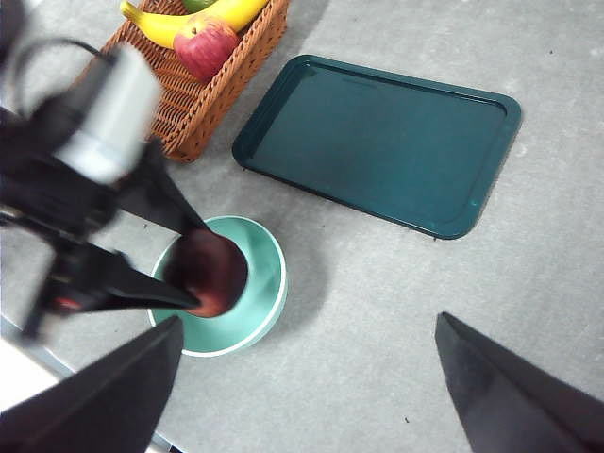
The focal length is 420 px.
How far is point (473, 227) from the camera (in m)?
0.373
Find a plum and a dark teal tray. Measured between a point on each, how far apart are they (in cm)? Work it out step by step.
Plum: at (209, 271), depth ≈ 30.2 cm
Dark teal tray: at (377, 141), depth ≈ 43.4 cm
Difference across the image ≈ 18.4 cm
Depth difference = 43.4 - 30.2 = 13.2 cm
Total distance = sqrt(difference across the image^2 + depth difference^2) = sqrt(18.4^2 + 13.2^2) = 22.6 cm
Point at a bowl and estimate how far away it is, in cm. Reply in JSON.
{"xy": [264, 283], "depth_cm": 38.4}
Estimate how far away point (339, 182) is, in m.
0.423
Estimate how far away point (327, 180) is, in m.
0.427
